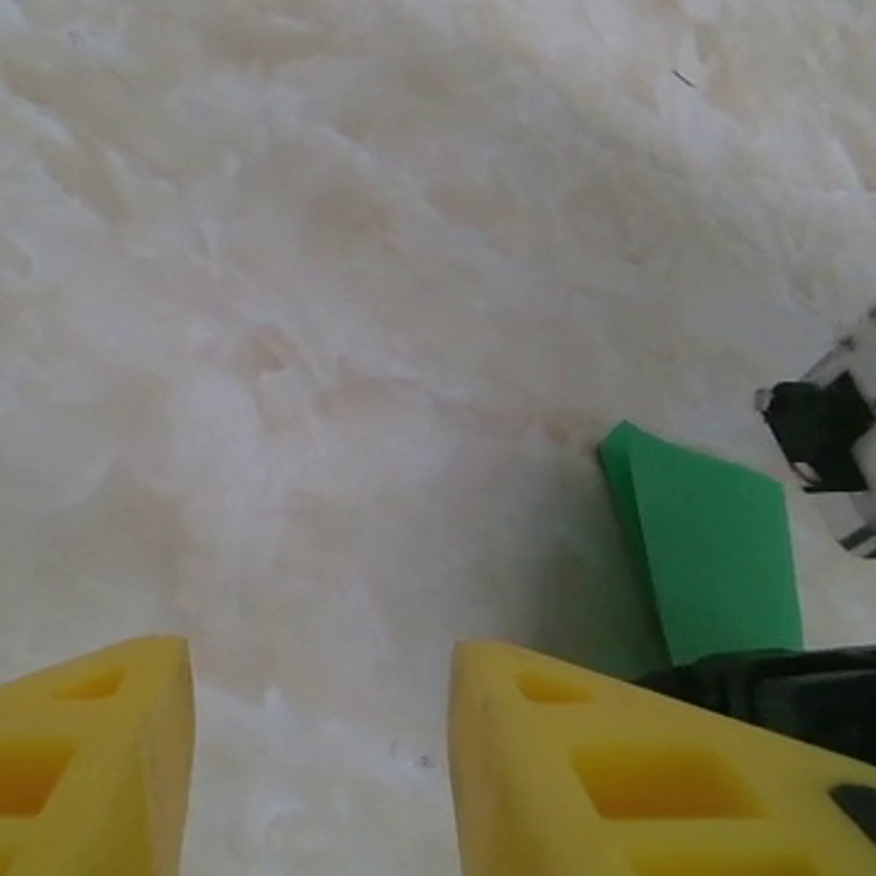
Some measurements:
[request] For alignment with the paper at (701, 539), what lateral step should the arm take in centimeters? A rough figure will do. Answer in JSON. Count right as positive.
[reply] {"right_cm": 12}
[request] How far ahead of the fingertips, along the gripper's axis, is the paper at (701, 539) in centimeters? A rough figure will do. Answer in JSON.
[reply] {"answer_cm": 17}
